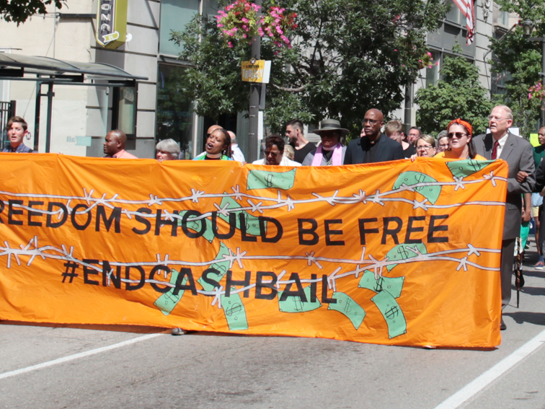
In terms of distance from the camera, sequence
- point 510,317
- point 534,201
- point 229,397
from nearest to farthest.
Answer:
point 229,397 < point 510,317 < point 534,201

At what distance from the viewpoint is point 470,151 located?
7.91m

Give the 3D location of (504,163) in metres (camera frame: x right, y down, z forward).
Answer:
(1.91, -0.34, 6.87)

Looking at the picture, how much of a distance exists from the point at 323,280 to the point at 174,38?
11.3 m

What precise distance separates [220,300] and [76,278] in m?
1.40

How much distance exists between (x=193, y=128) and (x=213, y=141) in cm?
1133

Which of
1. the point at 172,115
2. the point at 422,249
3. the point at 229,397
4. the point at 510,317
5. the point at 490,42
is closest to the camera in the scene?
the point at 229,397

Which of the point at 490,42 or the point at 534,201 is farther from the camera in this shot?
the point at 490,42

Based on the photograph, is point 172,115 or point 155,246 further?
point 172,115

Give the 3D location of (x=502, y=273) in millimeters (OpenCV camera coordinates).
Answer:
(2139, 636, 7749)

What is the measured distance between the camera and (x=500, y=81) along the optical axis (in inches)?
1427

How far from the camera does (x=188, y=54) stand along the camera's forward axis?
17.1 m

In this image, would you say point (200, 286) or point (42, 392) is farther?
point (200, 286)

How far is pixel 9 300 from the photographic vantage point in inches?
309

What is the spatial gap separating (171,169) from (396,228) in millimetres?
2103

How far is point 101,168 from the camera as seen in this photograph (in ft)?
25.5

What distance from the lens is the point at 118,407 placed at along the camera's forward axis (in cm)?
529

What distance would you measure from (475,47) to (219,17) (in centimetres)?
2019

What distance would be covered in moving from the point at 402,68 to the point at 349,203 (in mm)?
9907

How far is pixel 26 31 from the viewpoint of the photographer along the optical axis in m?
17.5

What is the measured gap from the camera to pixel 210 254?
24.5 ft

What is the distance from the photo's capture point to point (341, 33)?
16.2 m

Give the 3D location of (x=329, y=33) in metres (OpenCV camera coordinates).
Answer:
(1.13, -3.38, 16.55)
